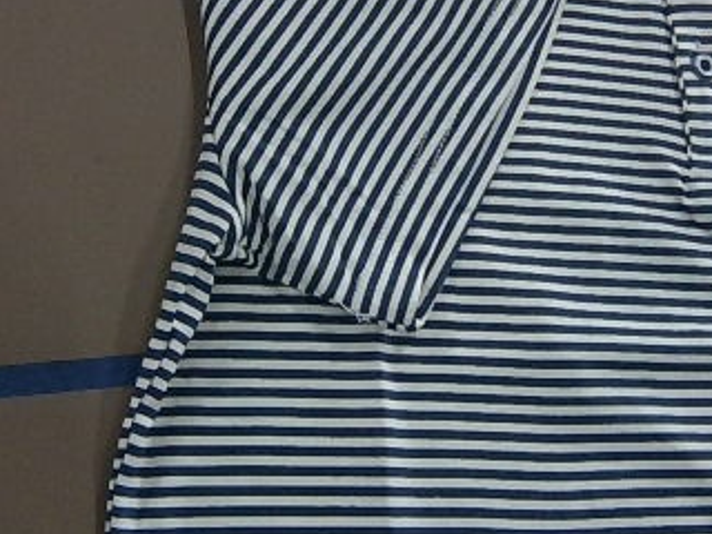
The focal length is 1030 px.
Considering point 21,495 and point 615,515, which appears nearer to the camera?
point 21,495

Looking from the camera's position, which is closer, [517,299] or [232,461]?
[232,461]

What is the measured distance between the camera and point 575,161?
381 mm

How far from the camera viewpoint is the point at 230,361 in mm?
342

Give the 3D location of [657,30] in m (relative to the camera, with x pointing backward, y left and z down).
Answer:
(-0.400, -0.119, -0.093)

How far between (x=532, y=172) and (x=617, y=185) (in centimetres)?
3.3

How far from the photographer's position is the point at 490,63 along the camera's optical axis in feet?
1.26

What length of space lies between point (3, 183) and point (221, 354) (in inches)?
3.62

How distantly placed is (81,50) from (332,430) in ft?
0.52

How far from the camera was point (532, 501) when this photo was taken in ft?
1.13

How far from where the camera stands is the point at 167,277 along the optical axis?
34.8 centimetres

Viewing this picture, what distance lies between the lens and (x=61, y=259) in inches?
13.49

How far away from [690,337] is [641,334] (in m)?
0.02

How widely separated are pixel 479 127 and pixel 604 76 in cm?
5.8

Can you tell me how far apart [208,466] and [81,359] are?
53 millimetres

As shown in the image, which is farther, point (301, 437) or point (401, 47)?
point (401, 47)

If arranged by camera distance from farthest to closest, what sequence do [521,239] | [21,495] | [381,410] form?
[521,239] > [381,410] > [21,495]

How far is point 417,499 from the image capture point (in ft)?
1.11

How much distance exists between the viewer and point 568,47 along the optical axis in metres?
0.39

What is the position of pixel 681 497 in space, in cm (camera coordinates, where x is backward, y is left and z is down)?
(-35.4, -11.1, 7.8)

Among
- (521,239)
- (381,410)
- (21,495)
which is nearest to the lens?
(21,495)

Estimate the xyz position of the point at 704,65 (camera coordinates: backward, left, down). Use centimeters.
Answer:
(-39.8, -13.6, -7.9)

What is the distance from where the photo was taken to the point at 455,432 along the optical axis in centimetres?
34.7
